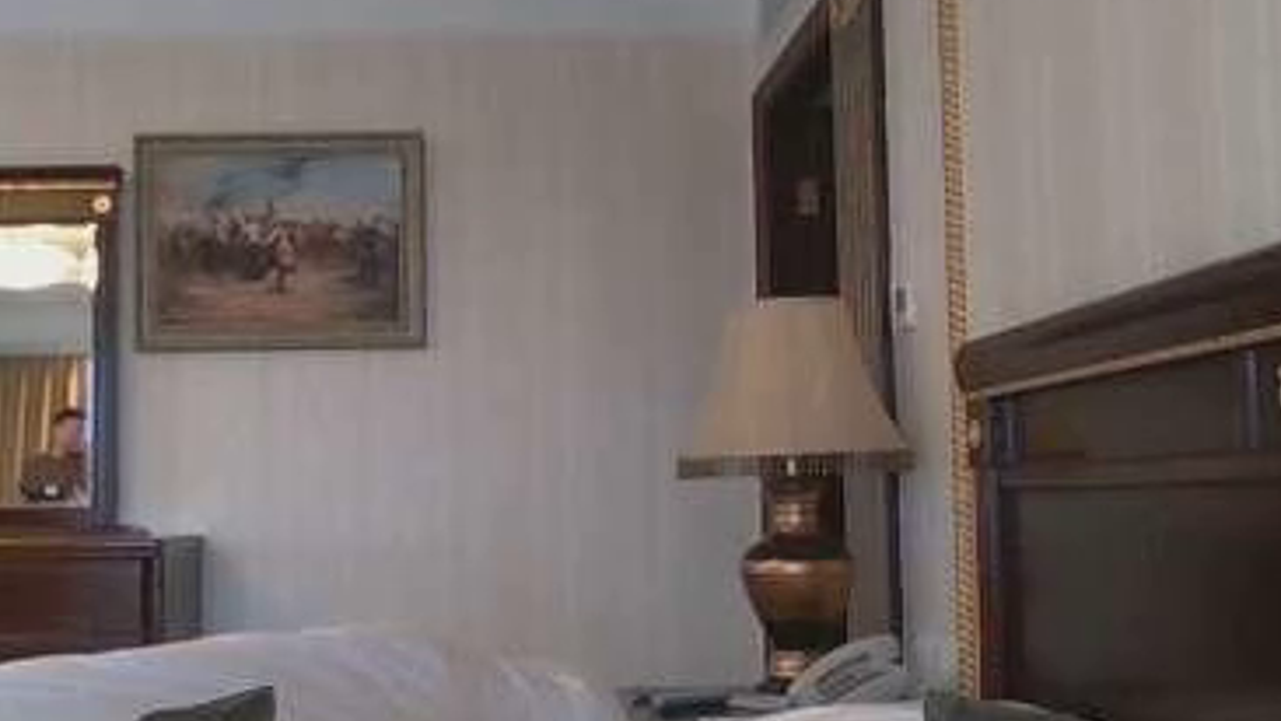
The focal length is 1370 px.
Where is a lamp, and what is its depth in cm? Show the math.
Position in the image: (789, 407)
Edge pixels: (732, 320), (850, 589)
Size in the image = √((850 − 732)² + (589 − 320)²) = 294 px
Physical size ≈ 51.4 cm
Distance from the camera = focal length × physical size / size in the image = 1370 × 51.4 / 294 = 239.5 cm
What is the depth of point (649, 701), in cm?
228.8
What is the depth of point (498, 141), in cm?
364.3
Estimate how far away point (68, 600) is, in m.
3.097
